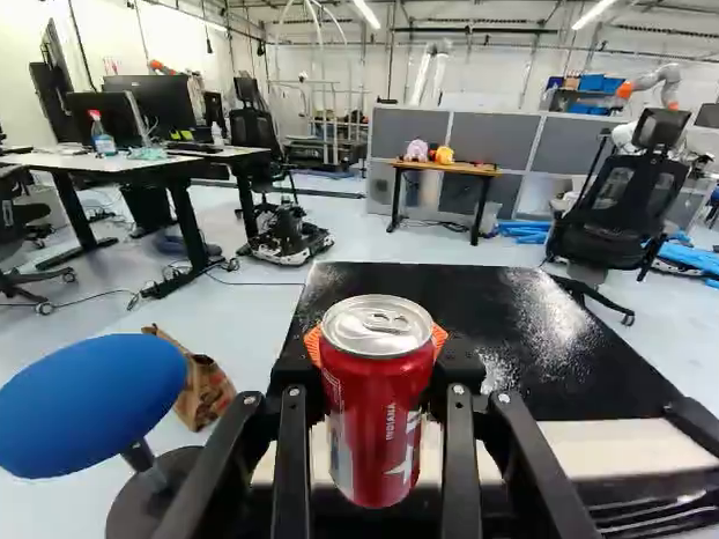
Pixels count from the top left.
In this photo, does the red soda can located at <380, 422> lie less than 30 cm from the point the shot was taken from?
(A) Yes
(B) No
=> (A) Yes
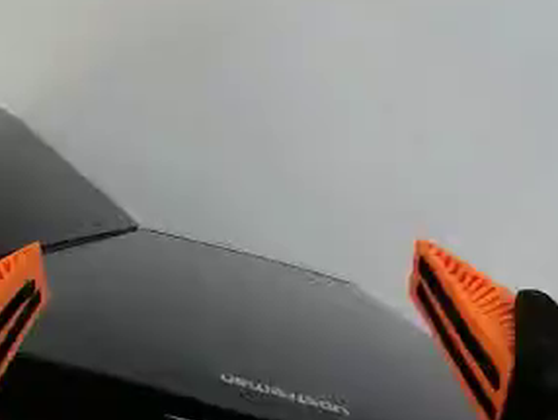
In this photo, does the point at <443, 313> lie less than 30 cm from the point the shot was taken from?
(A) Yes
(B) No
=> (A) Yes
